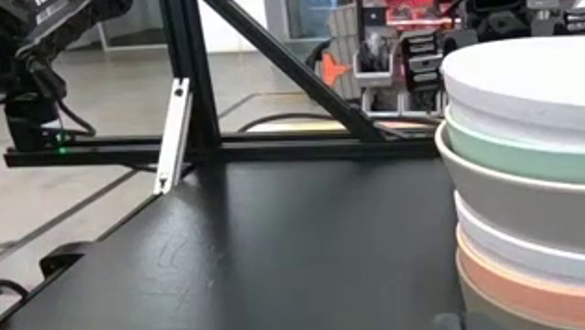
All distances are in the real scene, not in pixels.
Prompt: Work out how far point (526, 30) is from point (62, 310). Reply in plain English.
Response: About 450 mm.

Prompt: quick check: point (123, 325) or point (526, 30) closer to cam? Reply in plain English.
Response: Point (123, 325) is nearer the lens.

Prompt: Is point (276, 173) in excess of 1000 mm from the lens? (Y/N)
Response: N

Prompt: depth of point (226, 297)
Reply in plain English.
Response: I'd estimate 463 mm.

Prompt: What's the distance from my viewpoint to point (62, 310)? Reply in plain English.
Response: Its depth is about 478 mm.

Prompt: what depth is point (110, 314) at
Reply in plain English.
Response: Somewhere near 462 mm.

